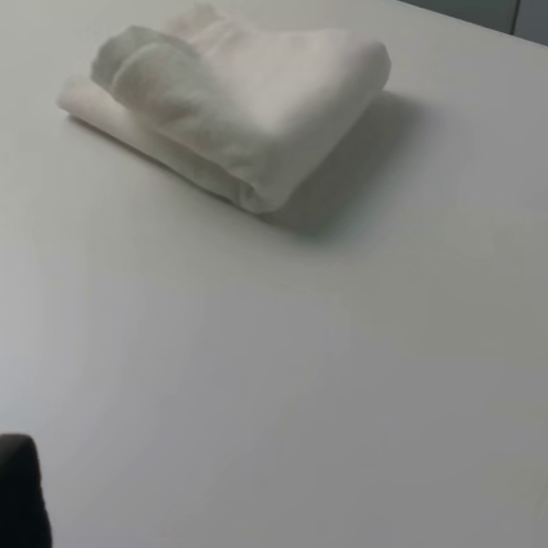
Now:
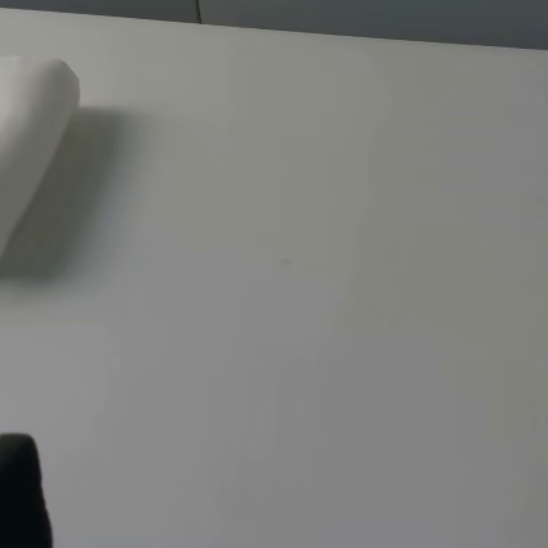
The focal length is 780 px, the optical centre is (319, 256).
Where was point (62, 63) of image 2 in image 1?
[382, 46]
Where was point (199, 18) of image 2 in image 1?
[512, 30]
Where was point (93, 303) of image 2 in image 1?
[348, 273]
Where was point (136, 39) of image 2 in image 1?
[452, 38]
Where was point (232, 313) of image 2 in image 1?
[475, 325]
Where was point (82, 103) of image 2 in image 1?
[387, 87]
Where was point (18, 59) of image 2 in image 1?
[345, 33]
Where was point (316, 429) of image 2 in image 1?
[529, 466]
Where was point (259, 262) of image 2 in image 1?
[515, 284]
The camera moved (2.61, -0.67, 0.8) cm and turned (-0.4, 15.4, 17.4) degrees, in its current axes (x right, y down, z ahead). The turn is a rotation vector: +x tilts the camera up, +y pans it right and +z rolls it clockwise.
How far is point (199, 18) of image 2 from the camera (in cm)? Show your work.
In image 1: (512, 30)
Lens distortion: small
With the camera's turn undone = (512, 30) rotated by (0.4, -15.4, -17.4) degrees = (226, 13)
Disparity in x = 226 - 199 = 27 px
Pixels from centre = 226 - 319 = -93 px
Depth = (focal length · move right - pixels from centre · move ahead) / disparity = (780 · 2.61 - (-93) · 0.8) / 27 = (2035.8 - (-74.4)) / 27 = 2110.2 / 27 = 78.2 cm
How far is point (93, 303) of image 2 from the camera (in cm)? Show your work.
In image 1: (348, 273)
Lens distortion: small
With the camera's turn undone = (348, 273) rotated by (0.4, -15.4, -17.4) degrees = (141, 291)
Disparity in x = 141 - 93 = 48 px
Pixels from centre = 141 - 319 = -178 px
Depth = (focal length · move right - pixels from centre · move ahead) / disparity = (780 · 2.61 - (-178) · 0.8) / 48 = (2035.8 - (-142.4)) / 48 = 2178.2 / 48 = 45.4 cm
